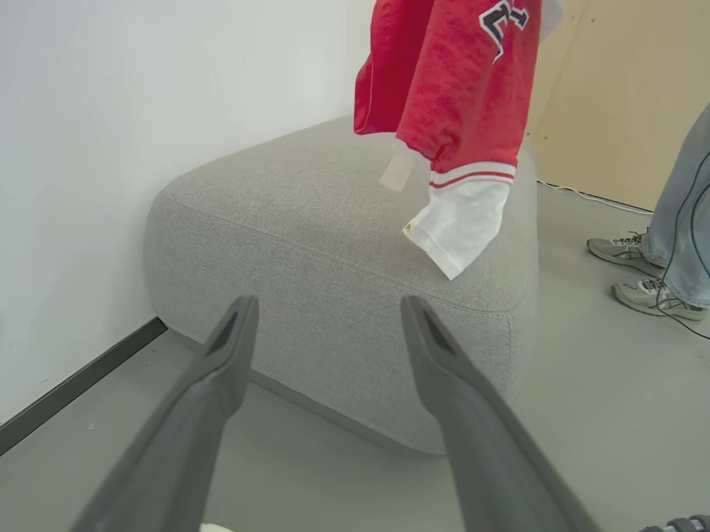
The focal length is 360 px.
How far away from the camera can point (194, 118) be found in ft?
1.83

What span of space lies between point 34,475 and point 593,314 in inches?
46.22

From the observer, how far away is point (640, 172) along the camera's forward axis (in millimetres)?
1624

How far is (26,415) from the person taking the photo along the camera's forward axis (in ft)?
1.57

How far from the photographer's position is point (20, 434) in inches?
18.73

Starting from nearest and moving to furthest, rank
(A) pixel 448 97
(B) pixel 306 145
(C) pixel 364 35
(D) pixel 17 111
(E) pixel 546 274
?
1. (A) pixel 448 97
2. (D) pixel 17 111
3. (B) pixel 306 145
4. (C) pixel 364 35
5. (E) pixel 546 274

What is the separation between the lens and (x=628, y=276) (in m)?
1.16

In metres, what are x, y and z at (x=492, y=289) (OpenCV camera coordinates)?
(0.147, 0.024, 0.397)

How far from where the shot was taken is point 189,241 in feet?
1.50

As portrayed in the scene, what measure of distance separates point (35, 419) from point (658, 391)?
1.13 m

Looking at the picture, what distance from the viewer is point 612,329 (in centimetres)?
92.3

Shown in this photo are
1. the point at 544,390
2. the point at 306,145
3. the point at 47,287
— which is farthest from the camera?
the point at 544,390

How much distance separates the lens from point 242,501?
1.568ft

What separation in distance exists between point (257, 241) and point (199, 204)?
4.09 inches

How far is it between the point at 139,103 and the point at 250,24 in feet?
0.82

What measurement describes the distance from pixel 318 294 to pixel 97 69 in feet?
1.24

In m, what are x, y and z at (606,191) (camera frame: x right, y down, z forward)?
(1.173, -0.349, 1.715)

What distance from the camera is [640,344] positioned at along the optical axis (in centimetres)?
88.6

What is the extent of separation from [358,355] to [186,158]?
0.43 meters

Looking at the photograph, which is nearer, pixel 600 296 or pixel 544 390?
pixel 544 390

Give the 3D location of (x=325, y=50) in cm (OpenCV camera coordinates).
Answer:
(-6.9, -49.6, 80.6)

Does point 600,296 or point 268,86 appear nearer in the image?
point 268,86

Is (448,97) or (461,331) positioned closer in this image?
(448,97)
